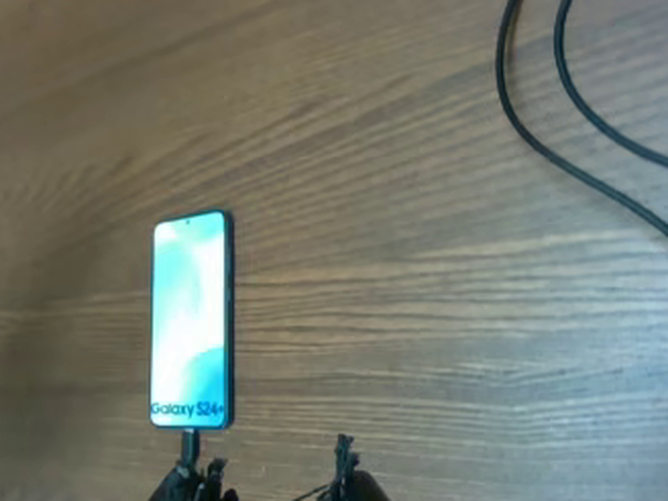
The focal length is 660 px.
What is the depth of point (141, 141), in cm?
56.2
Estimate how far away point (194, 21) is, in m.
0.550
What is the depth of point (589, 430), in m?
0.340
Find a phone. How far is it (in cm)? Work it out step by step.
Pixel: (192, 363)
Edges: (192, 216), (192, 428)
Apparent size = 428 - 216 = 212 px
Actual size: about 15.7 cm
Depth = focal length * actual size / apparent size = 660 * 15.7 / 212 = 48.9 cm
